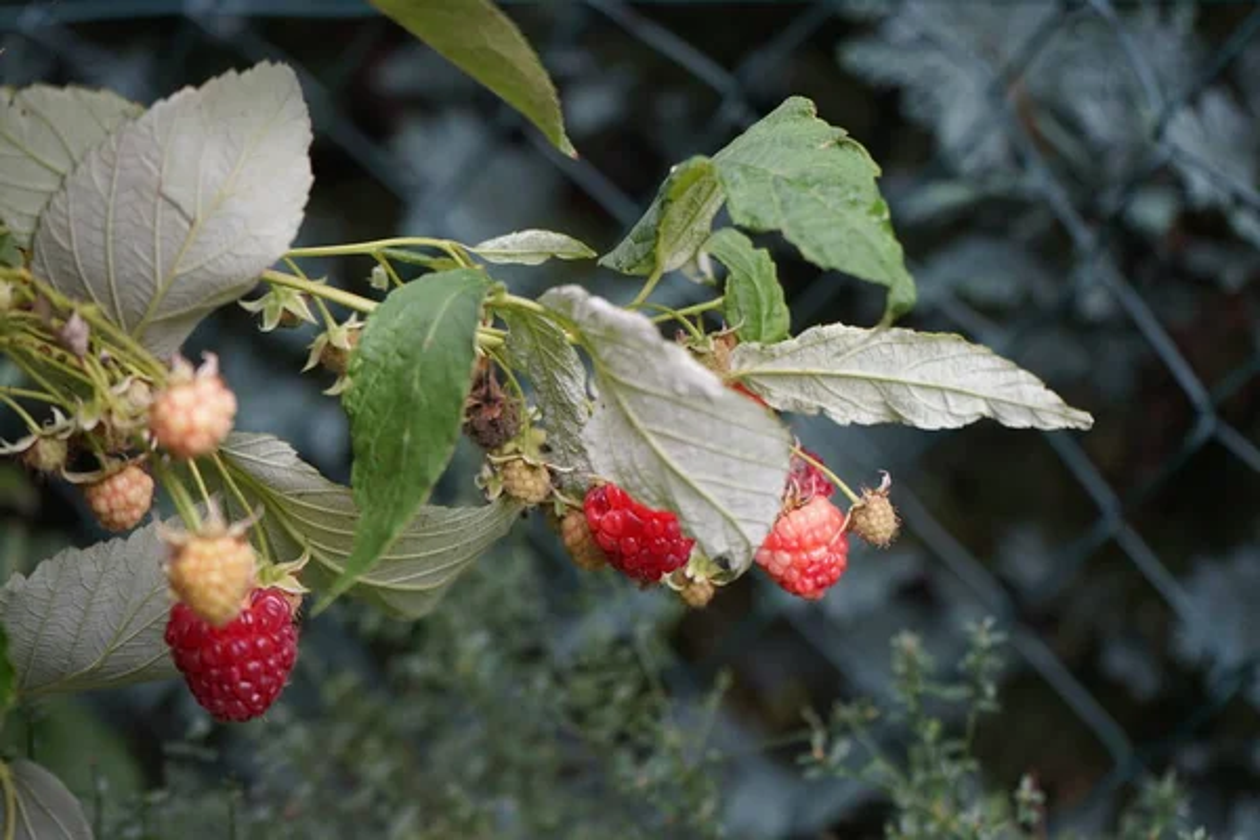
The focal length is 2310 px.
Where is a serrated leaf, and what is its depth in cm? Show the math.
Position in the image: (899, 379)
Endpoints: (731, 362), (1093, 421)
Size in the image = √((1093 - 731)² + (421 - 362)²) = 367 px
Actual size ≈ 5.8 cm
Distance from the camera = focal length · actual size / size in the image = 2310 · 5.8 / 367 = 36.5 cm
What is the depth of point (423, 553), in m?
0.393
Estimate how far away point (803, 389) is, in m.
0.367
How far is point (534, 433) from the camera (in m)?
0.377
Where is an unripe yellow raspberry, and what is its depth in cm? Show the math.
Position in the image: (213, 574)
Endpoints: (196, 534), (229, 620)
Size in the image = √((229 - 196)² + (620 - 534)²) = 92 px
Actual size ≈ 1.3 cm
Distance from the camera = focal length · actual size / size in the image = 2310 · 1.3 / 92 = 32.6 cm
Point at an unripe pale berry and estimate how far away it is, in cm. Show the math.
Position in the image: (192, 412)
Endpoints: (169, 450), (217, 372)
Size in the image = √((217 - 169)² + (450 - 372)²) = 92 px
Actual size ≈ 1.3 cm
Distance from the camera = focal length · actual size / size in the image = 2310 · 1.3 / 92 = 32.6 cm
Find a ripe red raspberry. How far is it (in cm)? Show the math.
Position in the image: (236, 656)
Endpoints: (183, 675), (297, 633)
Size in the image = √((297 - 183)² + (675 - 633)²) = 121 px
Actual size ≈ 1.9 cm
Distance from the camera = focal length · actual size / size in the image = 2310 · 1.9 / 121 = 36.3 cm
